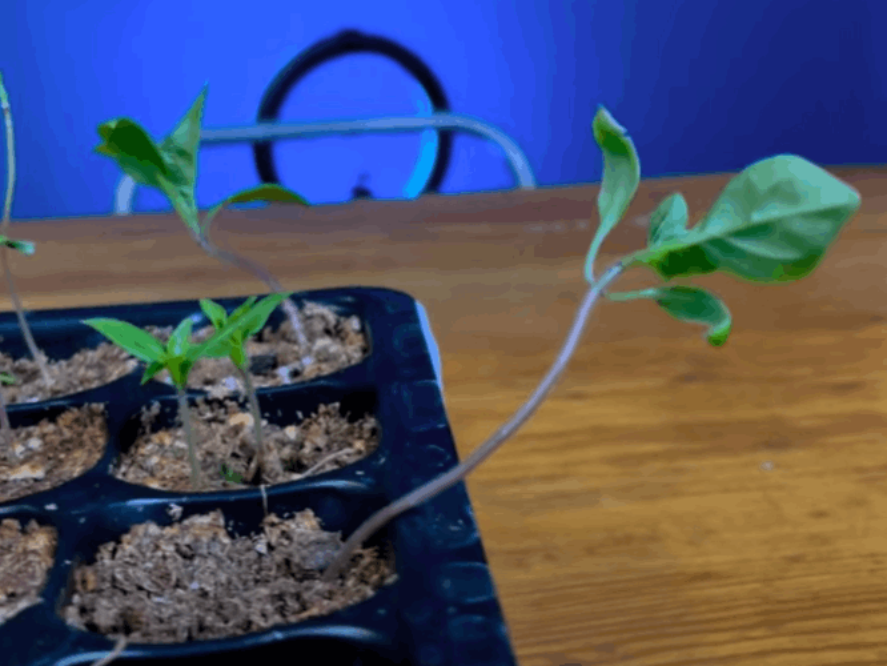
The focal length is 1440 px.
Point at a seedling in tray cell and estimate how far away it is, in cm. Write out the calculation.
Pixel: (723, 240)
Edges: (324, 576), (811, 164)
Size in pixels = √((811 - 324)² + (576 - 164)²) = 638 px
Actual size ≈ 8.4 cm
Distance = focal length × actual size / size in pixels = 1440 × 8.4 / 638 = 19.0 cm
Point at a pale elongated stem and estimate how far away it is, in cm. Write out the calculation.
Pixel: (482, 448)
Edges: (322, 578), (621, 269)
Size in pixels = √((621 - 322)² + (578 - 269)²) = 430 px
Actual size ≈ 6.0 cm
Distance = focal length × actual size / size in pixels = 1440 × 6.0 / 430 = 20.1 cm
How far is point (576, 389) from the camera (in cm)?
30.9
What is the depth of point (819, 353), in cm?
32.1
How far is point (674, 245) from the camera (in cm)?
19.4
